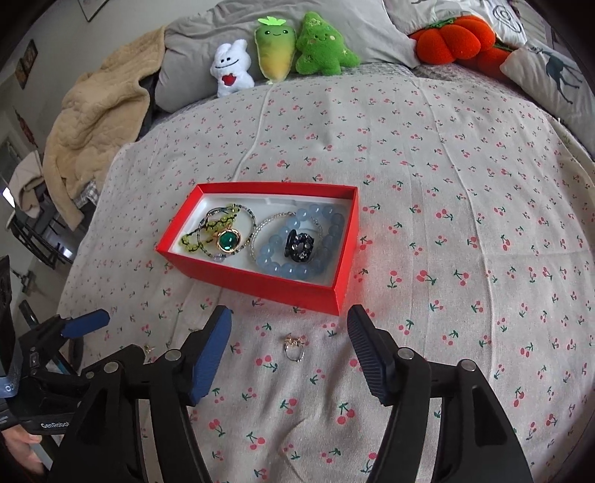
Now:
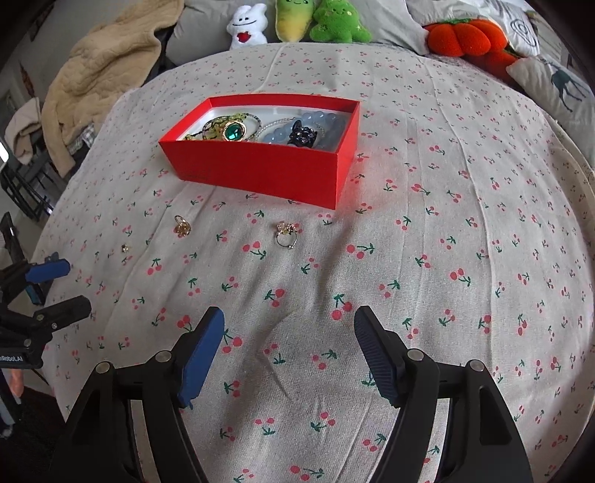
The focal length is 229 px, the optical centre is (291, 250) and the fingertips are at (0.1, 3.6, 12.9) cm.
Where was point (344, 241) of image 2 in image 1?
[347, 355]
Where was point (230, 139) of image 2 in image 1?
[225, 250]
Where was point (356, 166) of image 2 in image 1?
[359, 257]
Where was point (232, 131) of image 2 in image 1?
[227, 240]
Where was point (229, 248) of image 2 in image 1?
[244, 361]
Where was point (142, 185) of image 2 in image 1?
[151, 281]
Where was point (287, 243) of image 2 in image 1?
[296, 356]
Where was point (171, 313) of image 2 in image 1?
[202, 415]
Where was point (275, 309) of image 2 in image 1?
[289, 416]
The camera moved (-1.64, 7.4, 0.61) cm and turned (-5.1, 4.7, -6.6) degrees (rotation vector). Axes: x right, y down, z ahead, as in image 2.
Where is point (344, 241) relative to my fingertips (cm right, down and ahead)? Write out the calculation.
Same point in image 1: (347, 355)
Lens distortion: too large to triangulate
Depth by eye ≈ 16.0 cm
Right of the camera = (x − centre x) × depth / focal length = (344 − 291) × 16.0 / 229 = 3.7 cm
Down from the camera = (y − centre y) × depth / focal length = (241 − 250) × 16.0 / 229 = -0.6 cm
From the fingertips = (right, down, depth) − fingertips = (3.7, -0.6, 16.0) − (0.1, 3.6, 12.9) = (3.6, -4.2, 3.1) cm
Between the fingers? no
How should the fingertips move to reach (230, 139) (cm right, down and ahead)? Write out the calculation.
Same point in image 1: (225, 250)
Lens distortion: too large to triangulate
Depth by eye ≈ 18.2 cm
Right of the camera ≈ -5.5 cm
Down from the camera ≈ -10.0 cm
From the fingertips = (right, down, depth) − fingertips = (-5.5, -10.0, 18.2) − (0.1, 3.6, 12.9) = (-5.6, -13.6, 5.3) cm
Between the fingers? no
